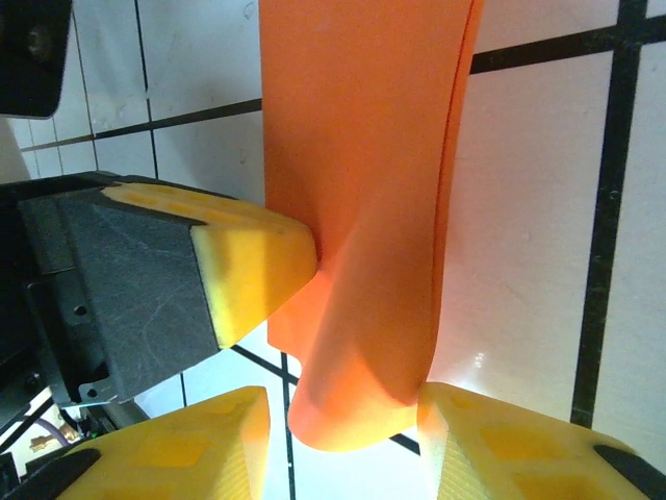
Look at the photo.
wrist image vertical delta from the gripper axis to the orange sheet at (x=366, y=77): up 66 mm
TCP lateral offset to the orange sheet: right 7 mm
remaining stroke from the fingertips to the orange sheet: 48 mm
